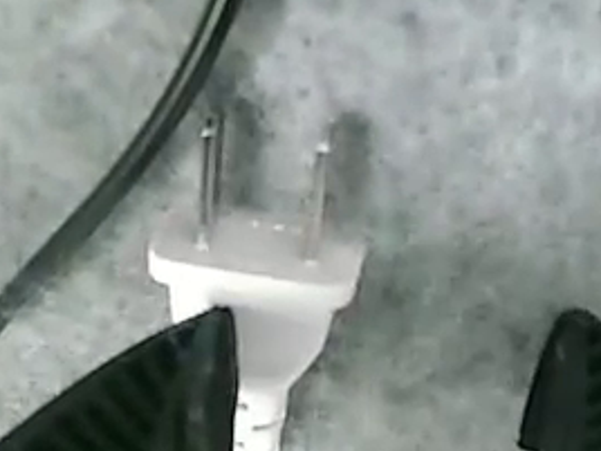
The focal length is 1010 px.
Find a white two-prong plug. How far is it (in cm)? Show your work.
Position in the image: (281, 272)
Edges: (150, 251), (328, 331)
Size in the image = √((328 − 150)² + (331 − 251)²) = 195 px
Physical size ≈ 2.3 cm
Depth = focal length × physical size / size in the image = 1010 × 2.3 / 195 = 11.9 cm
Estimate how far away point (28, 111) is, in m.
0.12
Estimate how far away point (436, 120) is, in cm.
11.3
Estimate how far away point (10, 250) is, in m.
0.13
